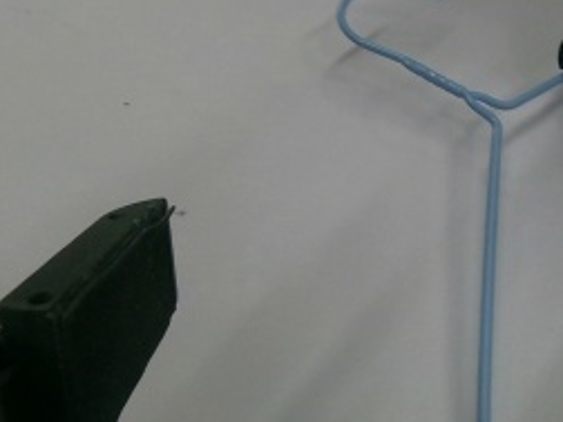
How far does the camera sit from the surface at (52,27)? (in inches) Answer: 11.5
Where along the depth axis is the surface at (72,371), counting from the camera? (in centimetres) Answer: 6.7
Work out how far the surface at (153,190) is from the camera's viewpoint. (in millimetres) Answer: 227
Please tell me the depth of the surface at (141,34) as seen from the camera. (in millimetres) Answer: 284
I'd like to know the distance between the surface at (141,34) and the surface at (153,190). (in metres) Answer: 0.112
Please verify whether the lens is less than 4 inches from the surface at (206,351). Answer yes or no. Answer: no
